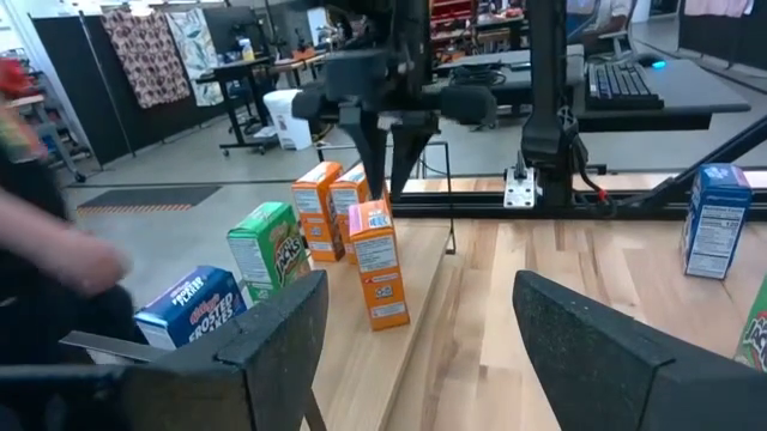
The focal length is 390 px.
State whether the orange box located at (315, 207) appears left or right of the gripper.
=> left
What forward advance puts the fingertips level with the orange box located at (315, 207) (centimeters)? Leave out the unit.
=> 39.5
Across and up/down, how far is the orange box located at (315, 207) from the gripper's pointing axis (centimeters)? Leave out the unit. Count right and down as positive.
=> (-10.6, 10.7)
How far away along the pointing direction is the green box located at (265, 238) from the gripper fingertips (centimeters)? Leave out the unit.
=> 28.7
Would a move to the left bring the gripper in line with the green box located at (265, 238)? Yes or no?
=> Yes
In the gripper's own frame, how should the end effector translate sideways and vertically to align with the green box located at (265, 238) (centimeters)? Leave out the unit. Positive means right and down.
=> (-14.1, 10.6)
